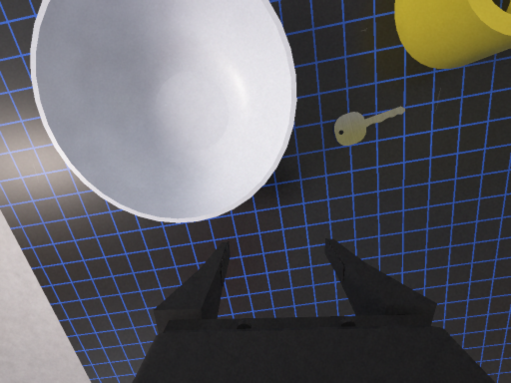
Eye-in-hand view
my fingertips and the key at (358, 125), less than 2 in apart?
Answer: No.
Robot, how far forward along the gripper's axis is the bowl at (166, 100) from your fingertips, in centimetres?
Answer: Around 5.8 cm.
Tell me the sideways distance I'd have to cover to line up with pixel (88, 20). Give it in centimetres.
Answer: 11.7 cm to the left.
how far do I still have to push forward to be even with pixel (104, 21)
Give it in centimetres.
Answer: Around 3.4 cm.
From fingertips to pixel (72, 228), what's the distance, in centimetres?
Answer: Around 20.5 cm.
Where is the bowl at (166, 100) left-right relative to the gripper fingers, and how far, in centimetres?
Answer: 8.8 cm to the left.
